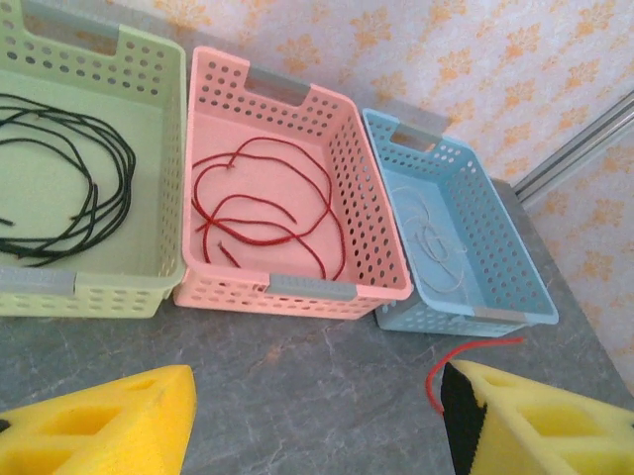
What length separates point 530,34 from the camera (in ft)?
1.719

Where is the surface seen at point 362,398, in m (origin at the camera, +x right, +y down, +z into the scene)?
(0.048, 0.153, 0.370)

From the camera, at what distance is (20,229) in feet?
1.028

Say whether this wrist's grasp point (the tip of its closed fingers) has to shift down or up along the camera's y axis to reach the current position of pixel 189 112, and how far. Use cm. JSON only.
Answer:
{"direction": "up", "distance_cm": 15.2}

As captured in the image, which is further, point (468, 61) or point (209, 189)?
point (468, 61)

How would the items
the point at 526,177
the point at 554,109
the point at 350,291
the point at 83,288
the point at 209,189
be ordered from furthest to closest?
the point at 526,177 > the point at 554,109 > the point at 209,189 > the point at 350,291 > the point at 83,288

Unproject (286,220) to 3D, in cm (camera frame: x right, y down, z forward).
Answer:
(-2.9, -2.1, 45.0)

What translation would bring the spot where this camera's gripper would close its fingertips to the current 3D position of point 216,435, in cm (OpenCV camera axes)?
(-7.5, 11.7, 20.3)

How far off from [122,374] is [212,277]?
0.348ft

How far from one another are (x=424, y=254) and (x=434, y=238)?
0.145ft

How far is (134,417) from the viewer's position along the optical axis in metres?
0.067

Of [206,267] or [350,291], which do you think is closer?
[206,267]

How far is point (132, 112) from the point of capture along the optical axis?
436 mm

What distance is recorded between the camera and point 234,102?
484 millimetres

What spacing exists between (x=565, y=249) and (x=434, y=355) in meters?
0.469

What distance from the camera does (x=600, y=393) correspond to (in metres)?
0.537

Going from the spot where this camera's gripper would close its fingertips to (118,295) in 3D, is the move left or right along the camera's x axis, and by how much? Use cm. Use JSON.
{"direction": "left", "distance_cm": 13.8}

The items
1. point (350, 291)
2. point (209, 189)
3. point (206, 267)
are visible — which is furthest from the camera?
point (209, 189)

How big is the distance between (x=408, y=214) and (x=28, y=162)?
1.484ft

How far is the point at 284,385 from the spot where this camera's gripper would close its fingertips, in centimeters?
26.8

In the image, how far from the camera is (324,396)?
1.162 feet

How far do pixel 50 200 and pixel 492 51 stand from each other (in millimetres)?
568

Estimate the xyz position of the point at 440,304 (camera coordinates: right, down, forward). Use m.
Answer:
(0.120, 0.062, 0.363)

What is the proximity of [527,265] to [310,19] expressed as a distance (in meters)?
0.402

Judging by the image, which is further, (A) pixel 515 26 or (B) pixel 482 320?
(A) pixel 515 26

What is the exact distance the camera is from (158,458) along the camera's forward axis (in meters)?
0.075

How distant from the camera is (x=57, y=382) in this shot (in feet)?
0.889
